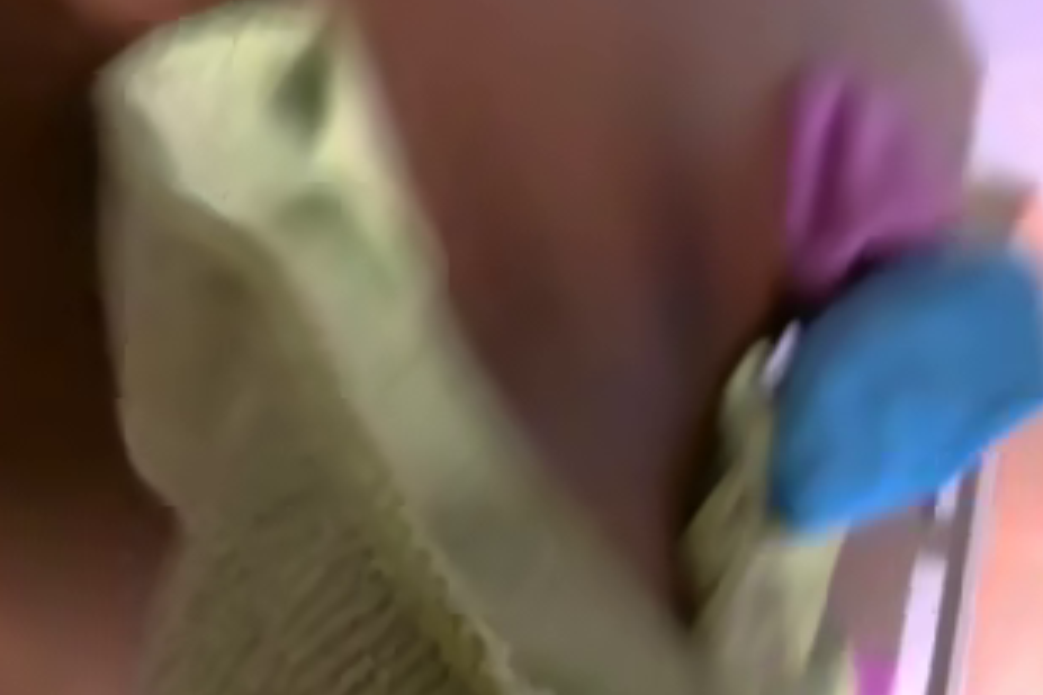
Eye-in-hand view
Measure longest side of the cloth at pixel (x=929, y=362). 6.2 inches
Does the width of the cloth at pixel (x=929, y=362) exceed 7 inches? no
